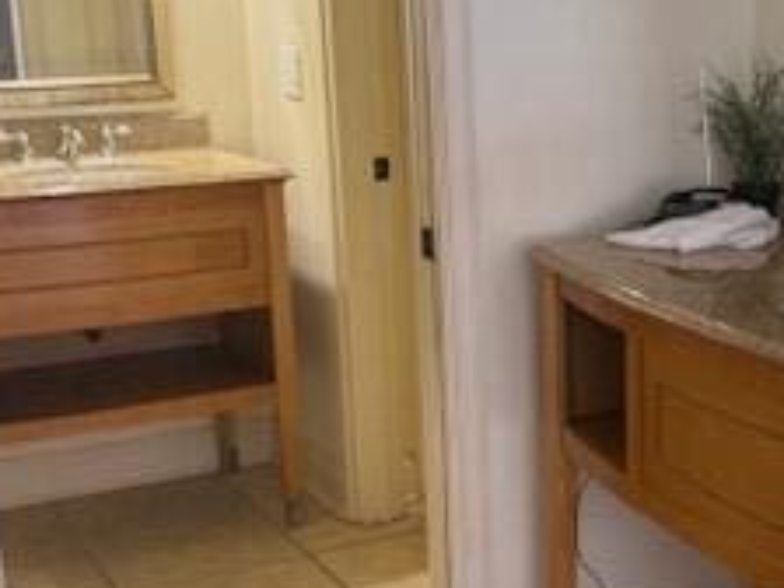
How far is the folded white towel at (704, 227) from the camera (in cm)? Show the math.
Edge pixels: (609, 236), (779, 227)
True size ≈ 28.3 cm
Size in the image = √((779 - 609)² + (236 - 227)²) = 170 px
Focal length ≈ 1510 px
Distance = focal length × true size / size in the image = 1510 × 28.3 / 170 = 251.4 cm
